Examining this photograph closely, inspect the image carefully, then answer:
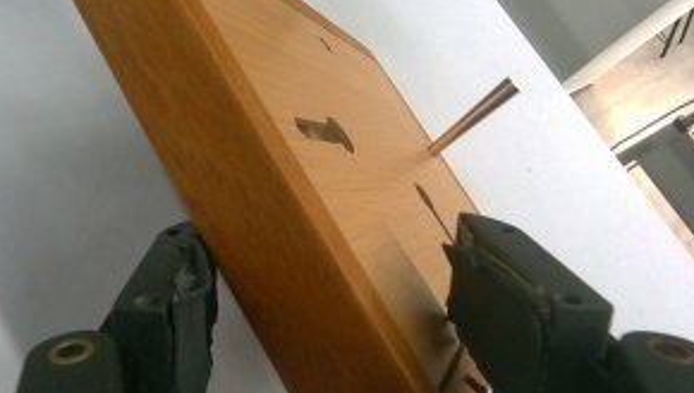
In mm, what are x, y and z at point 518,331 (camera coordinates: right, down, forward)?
(25, 20, 78)

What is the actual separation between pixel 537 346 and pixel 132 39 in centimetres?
7.7

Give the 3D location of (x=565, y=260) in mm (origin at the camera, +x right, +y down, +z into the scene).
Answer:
(119, 35, 298)

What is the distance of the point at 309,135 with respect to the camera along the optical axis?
0.324 ft

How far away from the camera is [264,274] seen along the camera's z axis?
0.08 metres

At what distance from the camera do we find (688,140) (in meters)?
1.65

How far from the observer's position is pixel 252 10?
0.13 metres

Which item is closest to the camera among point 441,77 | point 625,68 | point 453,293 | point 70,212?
point 453,293

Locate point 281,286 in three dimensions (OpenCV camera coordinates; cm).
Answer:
(-1.0, 1.4, 7.9)

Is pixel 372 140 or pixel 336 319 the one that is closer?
pixel 336 319

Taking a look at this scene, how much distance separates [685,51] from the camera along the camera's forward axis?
4148 millimetres

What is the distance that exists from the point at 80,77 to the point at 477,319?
152 millimetres

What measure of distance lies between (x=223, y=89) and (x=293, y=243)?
26 mm

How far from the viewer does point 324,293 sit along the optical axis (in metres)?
0.08

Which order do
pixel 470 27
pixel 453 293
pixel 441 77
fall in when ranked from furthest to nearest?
pixel 470 27 → pixel 441 77 → pixel 453 293

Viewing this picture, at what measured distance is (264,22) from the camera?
13.4cm

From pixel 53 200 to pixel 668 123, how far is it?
184.8 cm

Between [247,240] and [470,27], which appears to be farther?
[470,27]

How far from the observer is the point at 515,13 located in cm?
174.6

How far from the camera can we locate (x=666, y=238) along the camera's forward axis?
0.40 metres

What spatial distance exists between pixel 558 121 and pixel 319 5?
0.669 ft

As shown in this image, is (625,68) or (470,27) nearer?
(470,27)

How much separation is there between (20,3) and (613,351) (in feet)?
0.65
